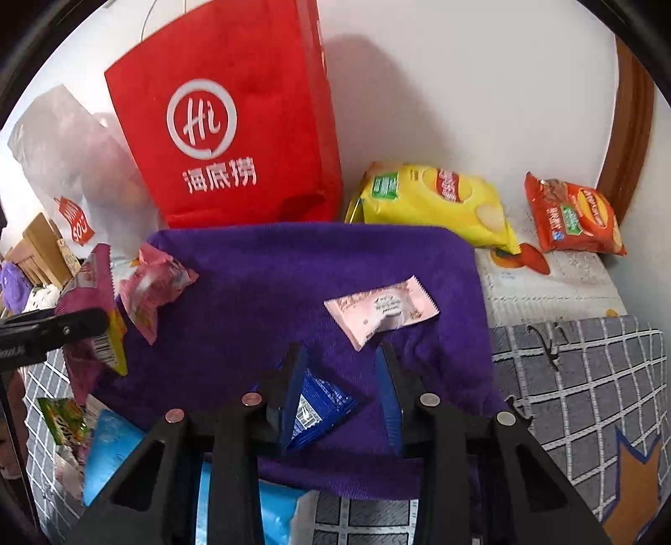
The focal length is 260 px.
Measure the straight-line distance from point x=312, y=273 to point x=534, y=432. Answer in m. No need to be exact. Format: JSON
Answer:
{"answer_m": 0.23}
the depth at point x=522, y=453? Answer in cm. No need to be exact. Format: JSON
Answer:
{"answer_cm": 5}
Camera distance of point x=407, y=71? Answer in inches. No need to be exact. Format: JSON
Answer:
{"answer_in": 9}
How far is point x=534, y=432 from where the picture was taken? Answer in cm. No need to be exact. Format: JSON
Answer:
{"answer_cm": 12}
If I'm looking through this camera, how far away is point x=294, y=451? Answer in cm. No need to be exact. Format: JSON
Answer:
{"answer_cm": 13}
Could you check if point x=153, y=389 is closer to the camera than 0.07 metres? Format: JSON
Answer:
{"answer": false}
